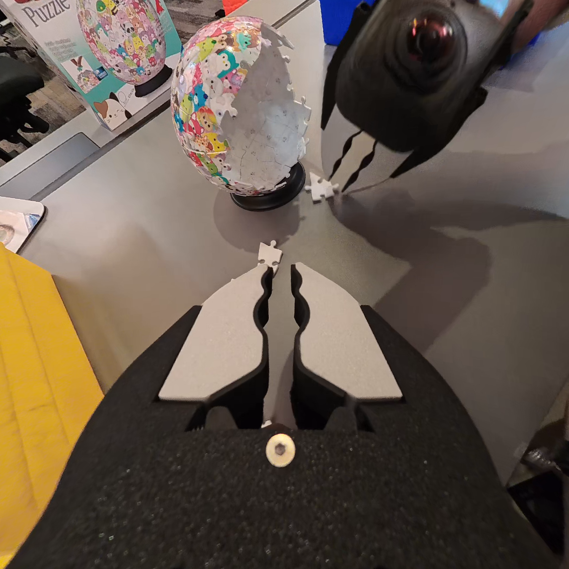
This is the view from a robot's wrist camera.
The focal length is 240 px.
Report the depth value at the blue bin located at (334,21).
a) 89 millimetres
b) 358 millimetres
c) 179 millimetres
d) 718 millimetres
b) 358 millimetres
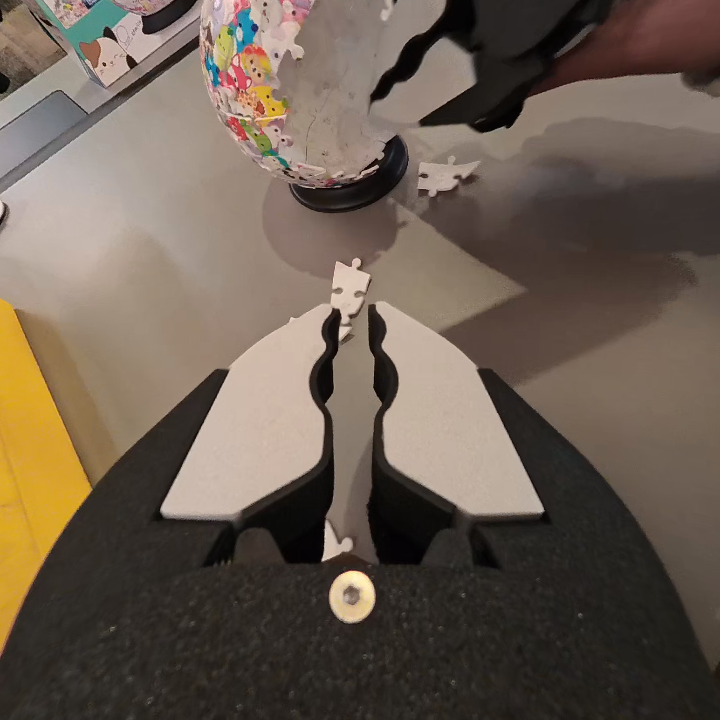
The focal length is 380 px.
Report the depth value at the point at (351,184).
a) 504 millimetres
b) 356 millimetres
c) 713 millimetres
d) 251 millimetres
d) 251 millimetres
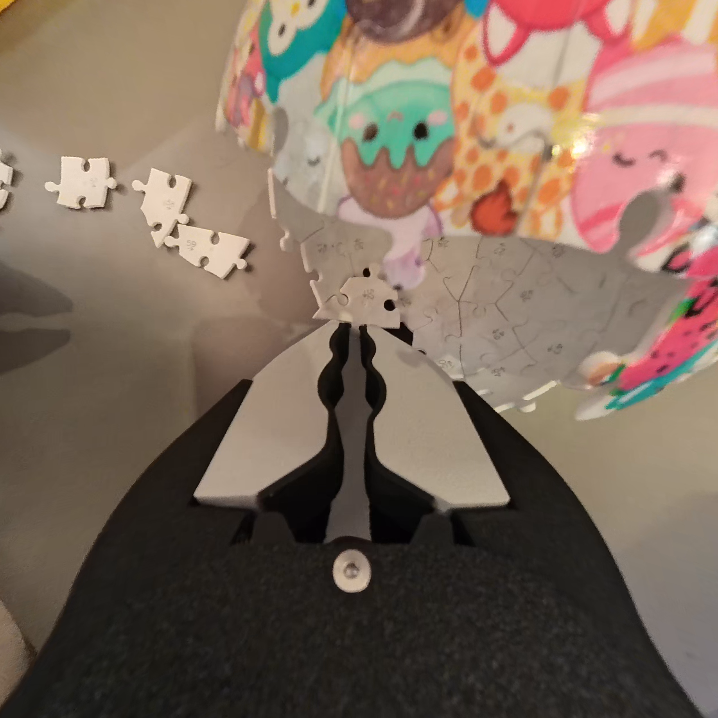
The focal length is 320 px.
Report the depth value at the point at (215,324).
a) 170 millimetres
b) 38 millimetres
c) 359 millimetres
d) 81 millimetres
a) 170 millimetres
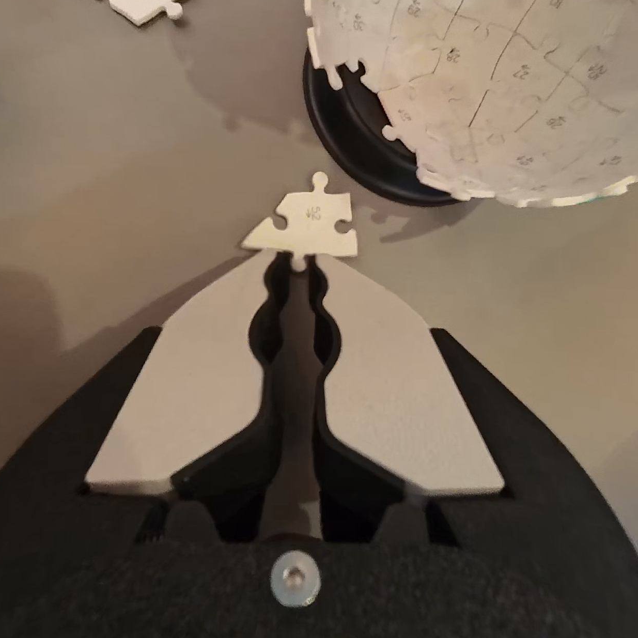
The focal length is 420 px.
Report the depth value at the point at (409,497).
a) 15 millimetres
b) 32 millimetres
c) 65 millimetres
c) 65 millimetres
